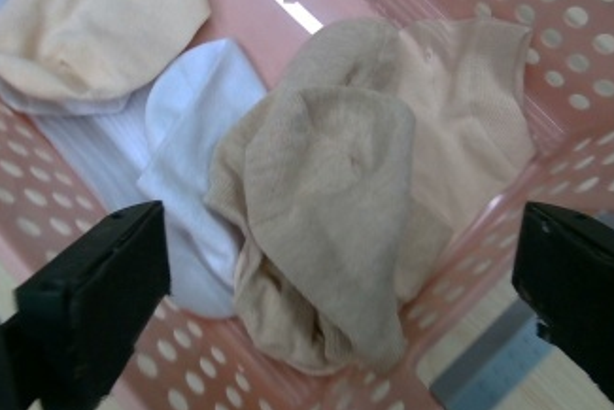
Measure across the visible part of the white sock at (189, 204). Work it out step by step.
True size ≈ 12.3 cm
Edges: (176, 302), (213, 42)
Size in pixels = √((213 - 176)² + (302 - 42)²) = 263 px
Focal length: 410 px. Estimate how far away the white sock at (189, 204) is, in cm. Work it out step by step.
Depth = focal length × true size / size in pixels = 410 × 12.3 / 263 = 19.2 cm
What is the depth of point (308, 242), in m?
0.154
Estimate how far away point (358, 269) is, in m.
0.153
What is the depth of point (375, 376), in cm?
15.7
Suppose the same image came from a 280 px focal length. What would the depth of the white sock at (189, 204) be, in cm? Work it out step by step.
Depth = focal length × true size / size in pixels = 280 × 12.3 / 263 = 13.1 cm
